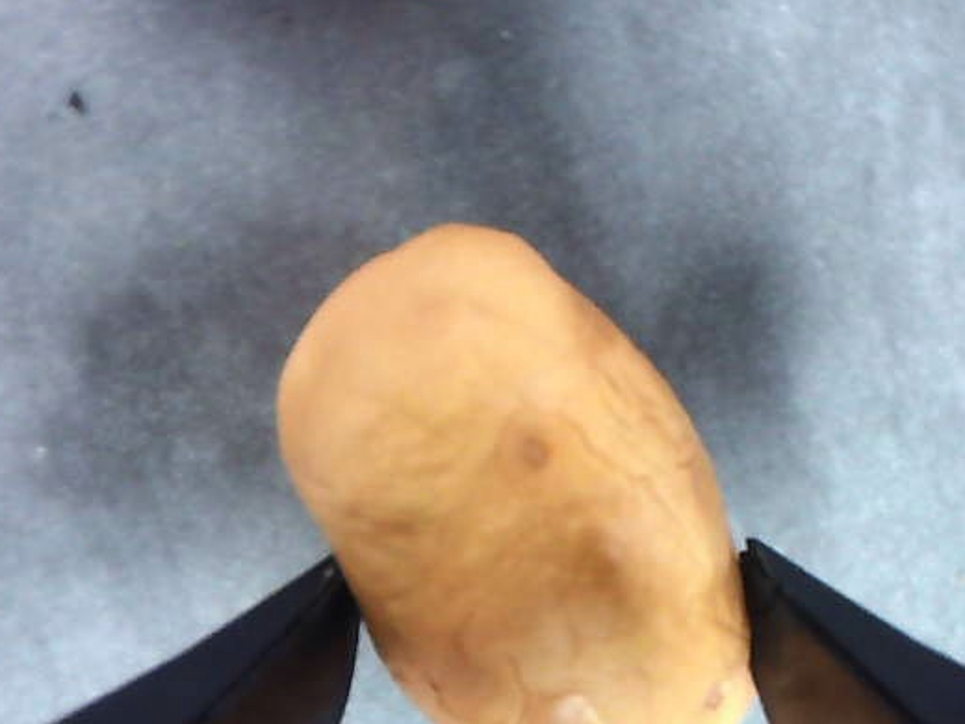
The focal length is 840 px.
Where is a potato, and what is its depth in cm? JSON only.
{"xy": [503, 474], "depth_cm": 10.2}
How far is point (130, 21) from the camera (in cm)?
14.6
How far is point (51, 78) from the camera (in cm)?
14.4
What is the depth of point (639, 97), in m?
0.160
